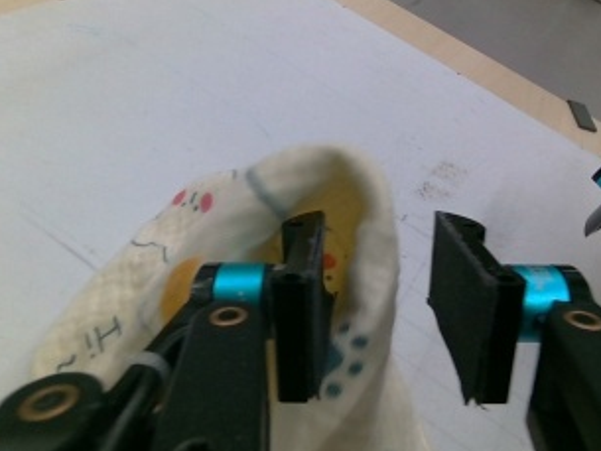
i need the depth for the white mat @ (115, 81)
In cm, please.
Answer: 28.1 cm
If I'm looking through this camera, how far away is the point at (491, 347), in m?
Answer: 0.073 m
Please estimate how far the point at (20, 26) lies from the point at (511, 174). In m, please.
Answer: 0.355 m
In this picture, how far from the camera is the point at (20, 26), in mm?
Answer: 292 mm
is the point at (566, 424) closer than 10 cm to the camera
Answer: Yes
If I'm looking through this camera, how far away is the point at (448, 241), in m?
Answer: 0.094 m
